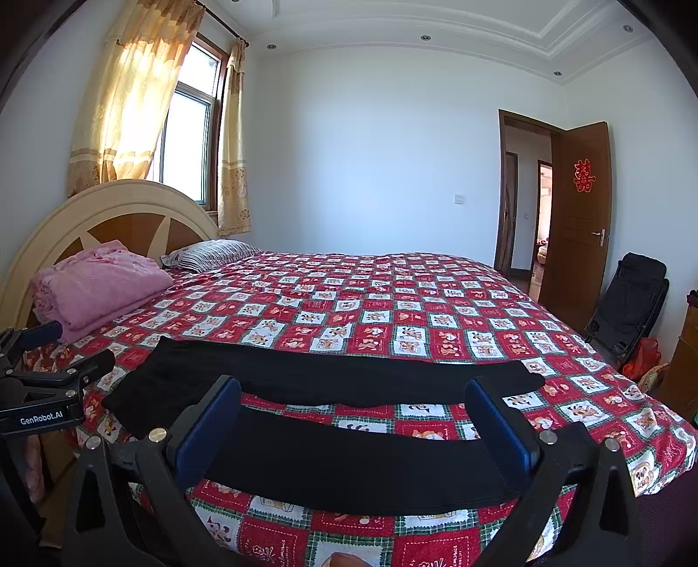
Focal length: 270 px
What's the 3D distance pixel 510,176 to pixel 296,402? In m, please.
=> About 4.38m apart.
Can you tell how far pixel 261,522 is from the camera? In m, please.
=> Pixel 261,522 sits about 0.22m away.
please estimate depth for pixel 350,347
In m, please.
=> Close to 0.61m.
How far is pixel 510,176 from where the picture was taken? In m, please.
=> 3.31m or so.
